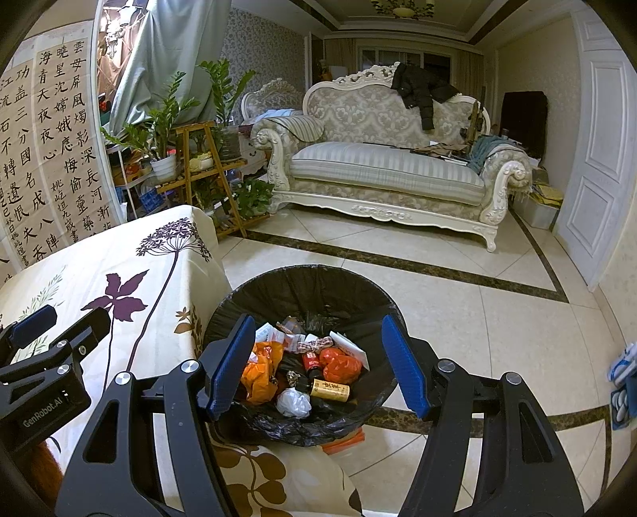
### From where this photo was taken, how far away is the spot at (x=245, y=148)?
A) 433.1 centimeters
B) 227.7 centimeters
B)

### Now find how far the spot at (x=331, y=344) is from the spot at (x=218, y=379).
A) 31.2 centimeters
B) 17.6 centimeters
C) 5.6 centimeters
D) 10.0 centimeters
A)

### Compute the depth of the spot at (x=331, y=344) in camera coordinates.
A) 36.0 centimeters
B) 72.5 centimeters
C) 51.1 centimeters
A)

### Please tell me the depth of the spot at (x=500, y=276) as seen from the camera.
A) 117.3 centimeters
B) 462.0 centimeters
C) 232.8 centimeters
A)

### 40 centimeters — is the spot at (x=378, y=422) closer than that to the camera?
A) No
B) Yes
A)

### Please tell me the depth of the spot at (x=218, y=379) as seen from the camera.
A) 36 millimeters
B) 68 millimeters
B)

